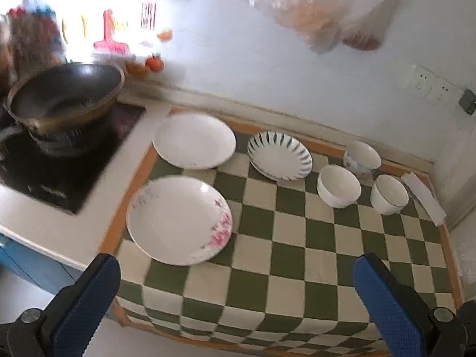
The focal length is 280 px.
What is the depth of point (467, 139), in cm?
72.3
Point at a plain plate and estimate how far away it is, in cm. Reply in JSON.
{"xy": [194, 140], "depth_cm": 74.5}
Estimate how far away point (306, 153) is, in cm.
76.8
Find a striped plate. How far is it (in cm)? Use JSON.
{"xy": [279, 155], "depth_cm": 76.8}
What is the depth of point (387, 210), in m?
0.685
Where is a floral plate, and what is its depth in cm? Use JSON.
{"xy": [180, 221], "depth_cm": 57.5}
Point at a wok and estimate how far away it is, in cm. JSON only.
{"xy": [65, 94], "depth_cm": 65.5}
